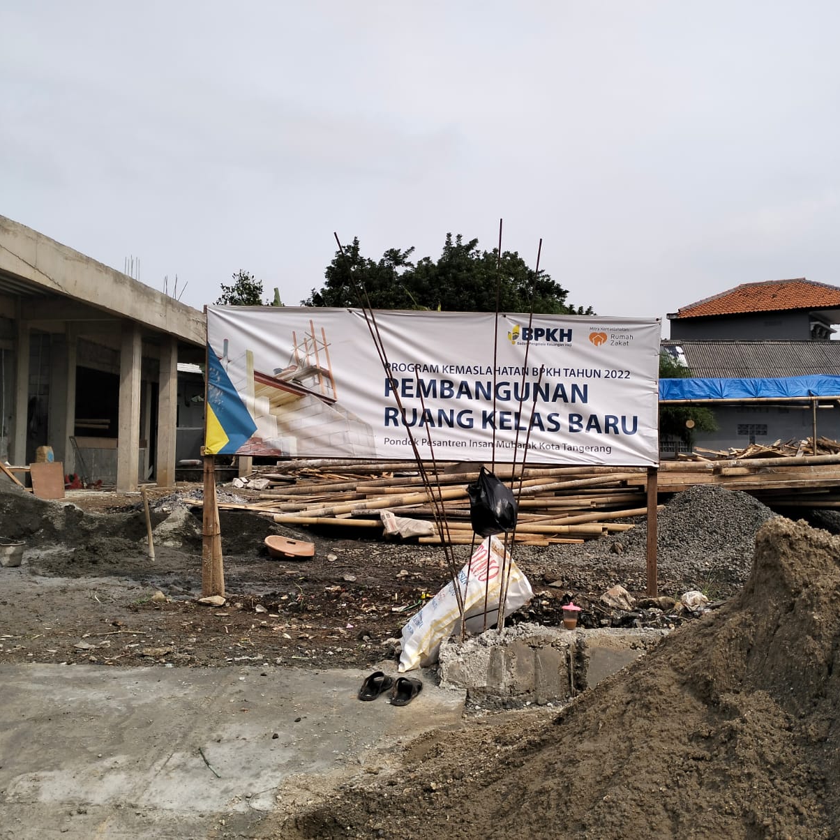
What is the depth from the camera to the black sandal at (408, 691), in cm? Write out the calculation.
Edges: (392, 690), (421, 690)
Actual size across the line of sight ≈ 17.5 cm
Apparent size = 421 - 392 = 29 px
Focal length ≈ 830 px
Depth = focal length · actual size / apparent size = 830 · 17.5 / 29 = 500.9 cm
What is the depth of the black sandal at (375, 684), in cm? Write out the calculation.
Edges: (358, 699), (391, 676)
Actual size across the line of sight ≈ 24.7 cm
Apparent size = √((391 - 358)² + (699 - 676)²) = 40 px
Depth = focal length · actual size / apparent size = 830 · 24.7 / 40 = 512.5 cm
